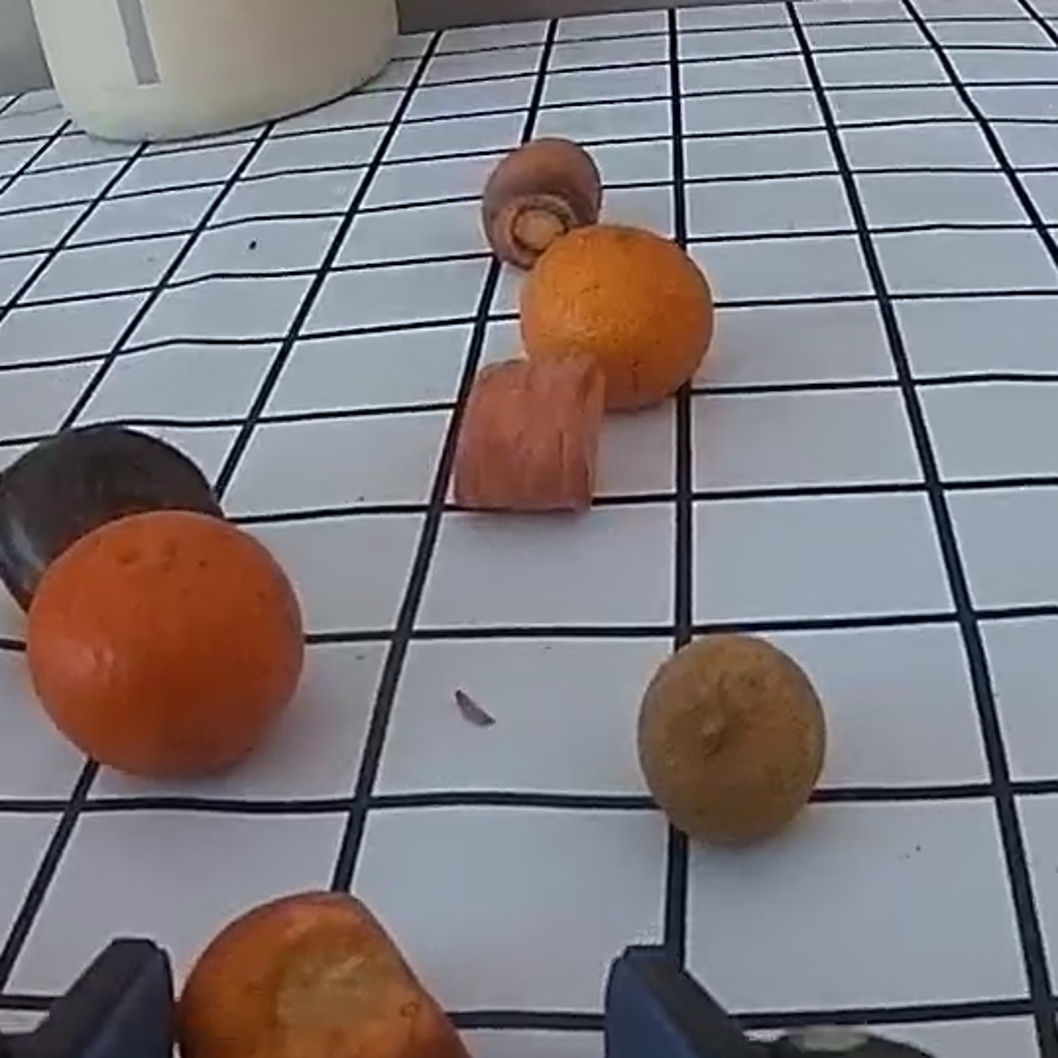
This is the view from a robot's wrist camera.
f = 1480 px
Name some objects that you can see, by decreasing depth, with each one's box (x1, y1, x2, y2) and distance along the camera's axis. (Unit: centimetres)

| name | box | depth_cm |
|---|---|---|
| brown mushroom | [482, 136, 604, 267] | 35.7 |
| orange fruit | [521, 224, 714, 411] | 28.7 |
| brown mushroom | [450, 354, 604, 511] | 26.4 |
| orange fruit | [26, 511, 305, 777] | 21.4 |
| brown round fruit | [637, 635, 826, 846] | 19.3 |

